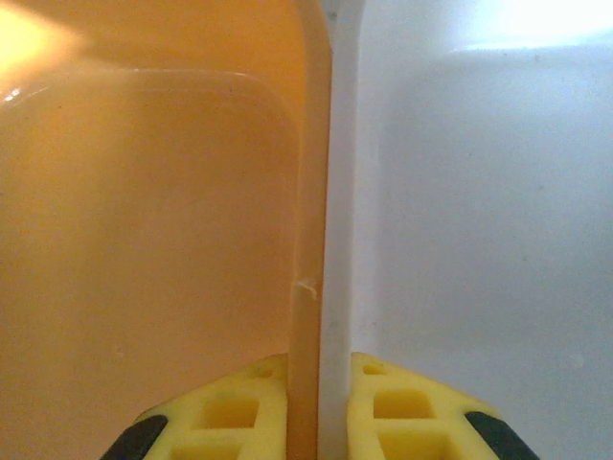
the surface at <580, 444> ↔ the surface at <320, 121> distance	0.13 metres.
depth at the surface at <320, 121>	0.08 metres.
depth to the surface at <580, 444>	0.12 metres.
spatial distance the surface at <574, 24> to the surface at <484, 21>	0.03 metres.
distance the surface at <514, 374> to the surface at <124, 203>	0.16 metres.
